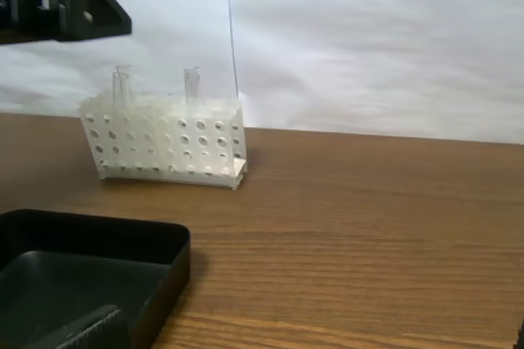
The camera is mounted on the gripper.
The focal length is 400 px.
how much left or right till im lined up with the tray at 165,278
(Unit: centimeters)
Maybe 11.7 cm left.
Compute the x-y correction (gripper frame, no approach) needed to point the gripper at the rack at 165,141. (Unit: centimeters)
Move the gripper 18.6 cm left and 7.5 cm down.
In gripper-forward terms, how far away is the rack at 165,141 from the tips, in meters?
That'd be 0.362 m.
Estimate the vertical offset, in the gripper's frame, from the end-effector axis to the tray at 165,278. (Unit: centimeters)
The TCP, moving up or down in the gripper's frame to center on the tray at 165,278, needs to go 10.9 cm down.
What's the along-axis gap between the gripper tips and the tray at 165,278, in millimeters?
That'd be 156 mm.
